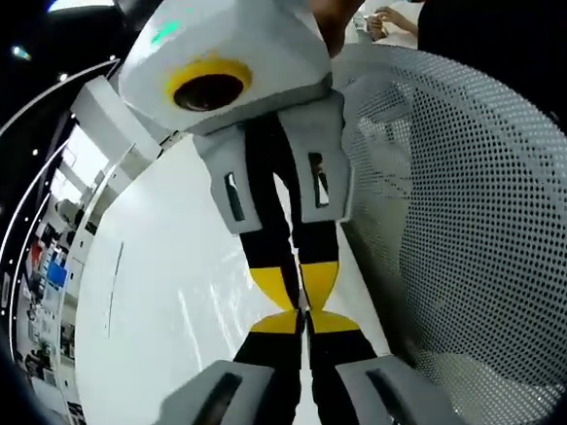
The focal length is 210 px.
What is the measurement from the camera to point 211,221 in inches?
12.98

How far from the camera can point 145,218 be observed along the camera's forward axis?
485 millimetres

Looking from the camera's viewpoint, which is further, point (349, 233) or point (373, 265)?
point (349, 233)

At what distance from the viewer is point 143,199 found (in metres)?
0.578

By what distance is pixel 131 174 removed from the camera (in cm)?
293.7

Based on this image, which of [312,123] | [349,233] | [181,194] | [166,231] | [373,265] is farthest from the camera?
[181,194]

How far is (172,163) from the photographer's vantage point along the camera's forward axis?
62.1 cm

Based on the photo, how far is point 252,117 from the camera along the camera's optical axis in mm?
94

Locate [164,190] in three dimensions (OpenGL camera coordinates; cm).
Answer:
(-34.0, 6.4, -51.5)

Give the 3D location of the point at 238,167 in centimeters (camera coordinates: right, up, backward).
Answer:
(-2.4, 2.4, -10.6)

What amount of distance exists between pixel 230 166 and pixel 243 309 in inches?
6.81

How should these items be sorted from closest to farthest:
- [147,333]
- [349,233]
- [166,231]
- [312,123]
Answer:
[312,123], [349,233], [147,333], [166,231]

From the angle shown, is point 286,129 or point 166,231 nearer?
point 286,129

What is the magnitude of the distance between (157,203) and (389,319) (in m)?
0.574

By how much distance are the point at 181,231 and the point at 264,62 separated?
36.7 cm

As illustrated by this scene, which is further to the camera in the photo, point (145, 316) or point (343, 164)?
point (145, 316)

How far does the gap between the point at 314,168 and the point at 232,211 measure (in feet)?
0.167

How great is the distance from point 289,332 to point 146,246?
45.1cm

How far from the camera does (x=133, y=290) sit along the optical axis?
334mm

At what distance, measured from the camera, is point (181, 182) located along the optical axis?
1.590 ft

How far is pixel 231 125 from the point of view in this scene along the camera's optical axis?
98 mm

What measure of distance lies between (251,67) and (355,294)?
0.189 m

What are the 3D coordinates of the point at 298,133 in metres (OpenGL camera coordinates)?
(0.006, 0.037, -0.093)
